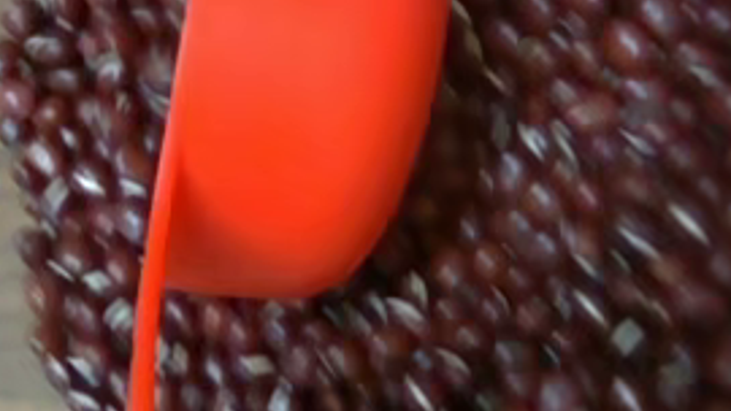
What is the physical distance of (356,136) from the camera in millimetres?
111

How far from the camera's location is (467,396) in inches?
5.22

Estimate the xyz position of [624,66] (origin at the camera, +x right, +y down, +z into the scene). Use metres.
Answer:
(0.035, -0.020, 0.138)

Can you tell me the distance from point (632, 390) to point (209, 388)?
0.061m

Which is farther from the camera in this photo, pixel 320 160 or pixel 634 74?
pixel 634 74

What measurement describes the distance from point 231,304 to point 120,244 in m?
0.021

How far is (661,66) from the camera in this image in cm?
13.7

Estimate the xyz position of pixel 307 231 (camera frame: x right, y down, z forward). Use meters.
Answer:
(-0.008, 0.003, 0.113)

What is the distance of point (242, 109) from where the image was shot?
0.105m

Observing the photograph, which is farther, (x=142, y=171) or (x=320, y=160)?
(x=142, y=171)

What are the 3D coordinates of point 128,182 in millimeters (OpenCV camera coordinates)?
(-38, -4, 138)

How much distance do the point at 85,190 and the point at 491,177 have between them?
63 millimetres

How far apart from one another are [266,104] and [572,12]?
0.055 metres

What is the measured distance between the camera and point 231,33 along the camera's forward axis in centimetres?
10.4

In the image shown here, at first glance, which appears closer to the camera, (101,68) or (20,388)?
(101,68)

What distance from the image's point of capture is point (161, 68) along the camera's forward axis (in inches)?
5.46

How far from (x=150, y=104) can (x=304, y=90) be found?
41mm

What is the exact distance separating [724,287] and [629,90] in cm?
3.0

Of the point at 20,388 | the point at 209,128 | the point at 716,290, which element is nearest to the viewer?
the point at 209,128

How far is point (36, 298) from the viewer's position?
14.0cm

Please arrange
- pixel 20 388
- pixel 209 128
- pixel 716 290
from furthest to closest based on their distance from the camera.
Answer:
pixel 20 388
pixel 716 290
pixel 209 128

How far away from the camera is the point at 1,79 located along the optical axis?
140 millimetres

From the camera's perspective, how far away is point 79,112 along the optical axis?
14.0 cm
